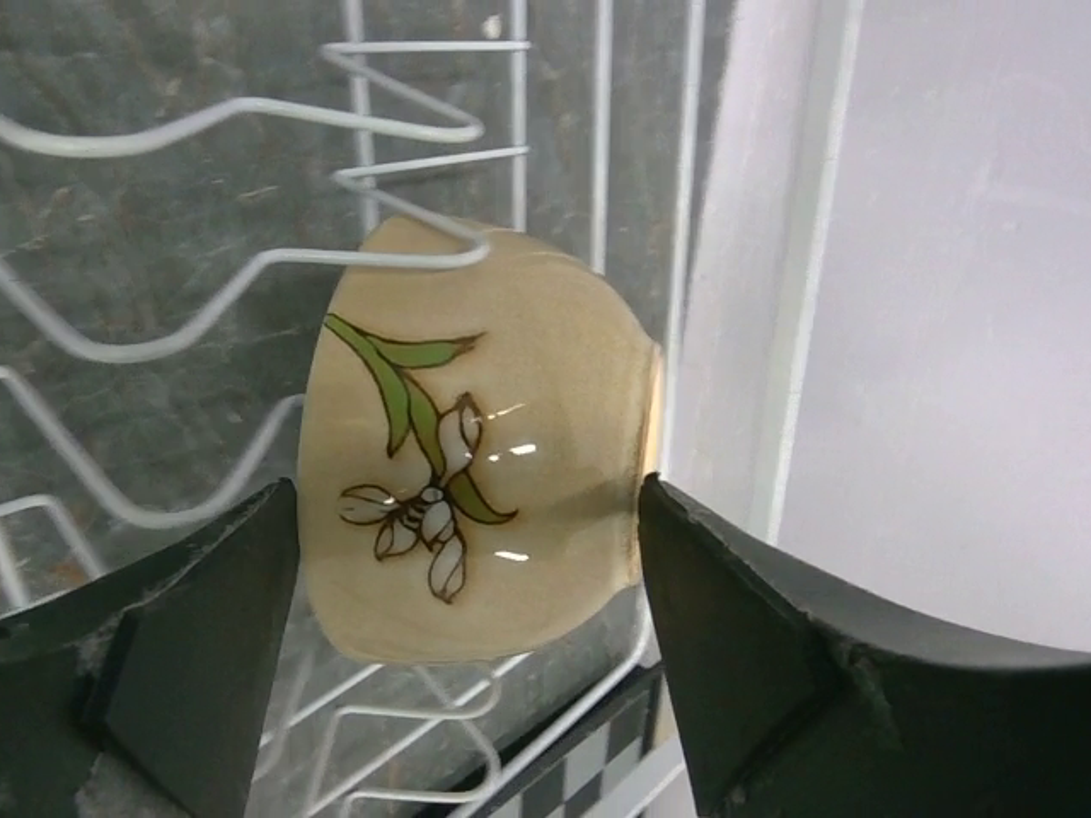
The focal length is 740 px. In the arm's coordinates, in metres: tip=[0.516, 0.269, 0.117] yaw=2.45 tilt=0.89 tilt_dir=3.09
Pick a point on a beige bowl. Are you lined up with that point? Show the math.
Beige bowl: at (481, 404)
Where the gripper would land if lowered vertically: (467, 494)
Offset right in the image ≈ 0.000 m
Offset up in the image ≈ 0.021 m
Image right, in the arm's axes = (cos(yaw), sin(yaw)) = (cos(2.45), sin(2.45)) = (-0.770, 0.638)
Image up, in the arm's axes = (-sin(yaw), cos(yaw)) = (-0.638, -0.770)
Move = offset right × image right + offset up × image up = 0.000 × (-0.770, 0.638) + 0.021 × (-0.638, -0.770) = (-0.013, -0.016) m
Goal = tip + move = (0.516, 0.269) + (-0.013, -0.016) = (0.503, 0.253) m
Length of the move = √((-0.013)² + (-0.016)²) = 0.021 m
Lined up (within 0.02 m)? 0.021 ≥ 0.02, so no
